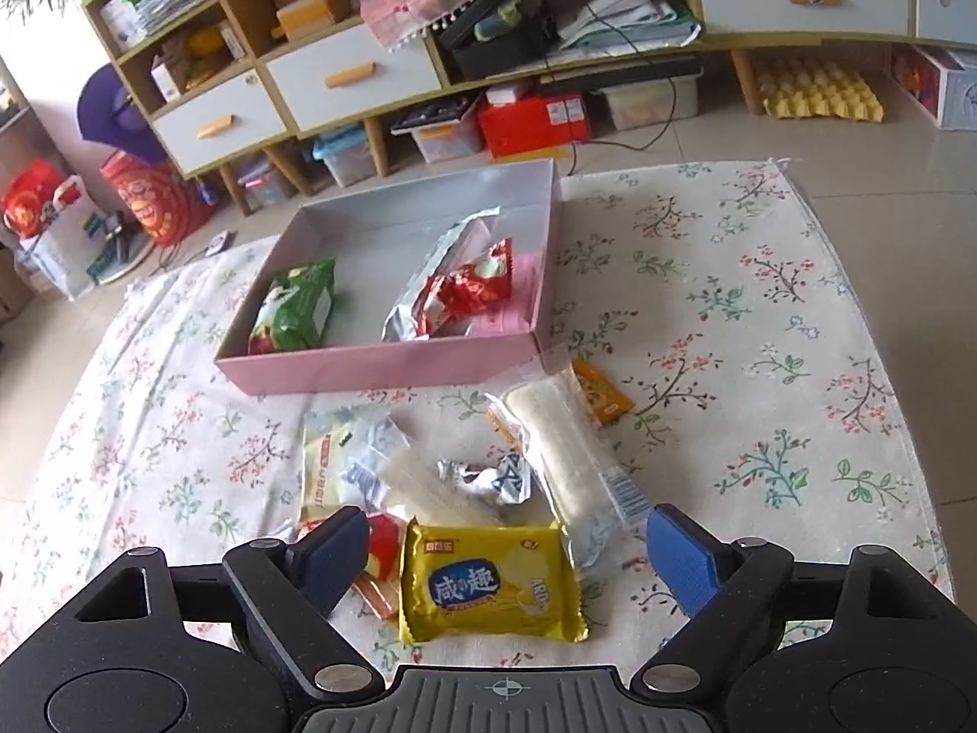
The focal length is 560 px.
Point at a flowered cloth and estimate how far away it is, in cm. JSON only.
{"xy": [701, 283], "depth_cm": 36.1}
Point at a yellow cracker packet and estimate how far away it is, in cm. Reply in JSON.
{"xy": [497, 578], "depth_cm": 24.8}
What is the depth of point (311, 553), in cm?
9.8
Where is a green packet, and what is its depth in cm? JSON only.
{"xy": [292, 313], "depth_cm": 38.7}
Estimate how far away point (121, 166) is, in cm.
122.9
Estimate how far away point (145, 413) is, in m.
0.441
